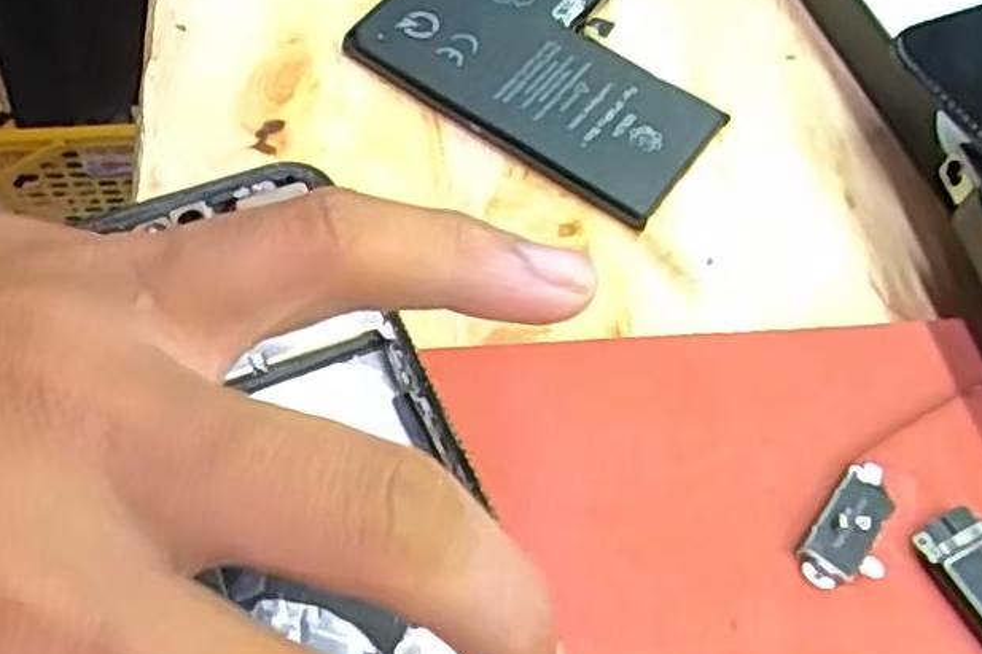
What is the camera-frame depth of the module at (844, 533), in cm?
17.9
